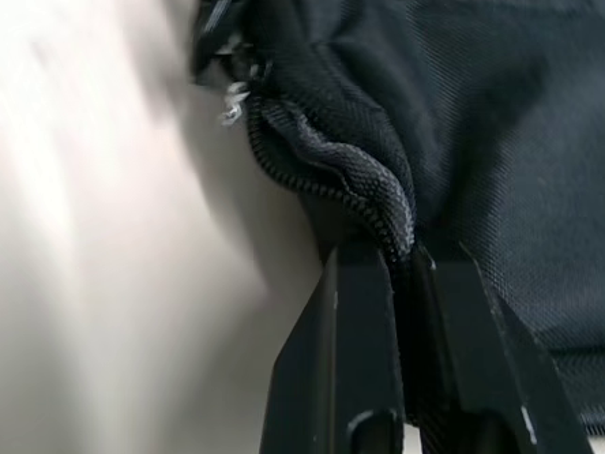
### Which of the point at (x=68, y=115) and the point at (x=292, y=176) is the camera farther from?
I think the point at (x=68, y=115).

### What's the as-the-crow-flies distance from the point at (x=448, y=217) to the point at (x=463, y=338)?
~0.045 meters

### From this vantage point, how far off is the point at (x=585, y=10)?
I'd estimate 0.150 meters.

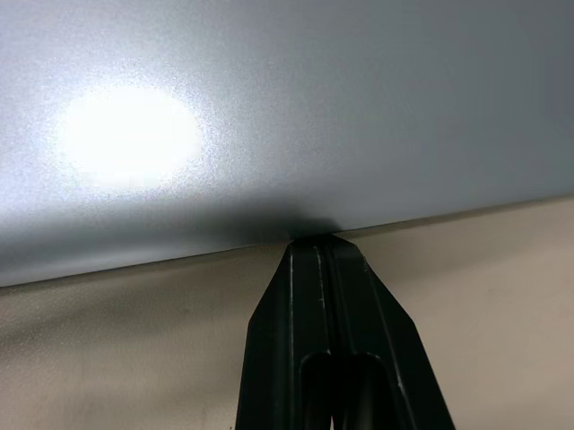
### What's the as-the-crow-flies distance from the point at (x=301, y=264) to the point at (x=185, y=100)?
~0.043 meters

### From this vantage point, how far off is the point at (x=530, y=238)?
I'd estimate 0.117 meters.

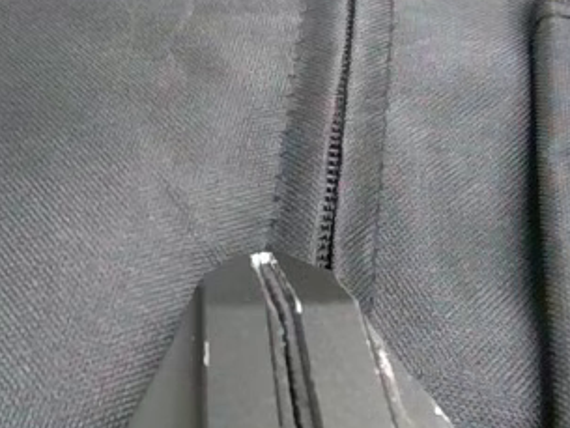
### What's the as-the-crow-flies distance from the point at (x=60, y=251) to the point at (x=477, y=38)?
~0.087 meters

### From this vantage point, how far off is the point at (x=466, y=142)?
I'd estimate 0.123 meters.

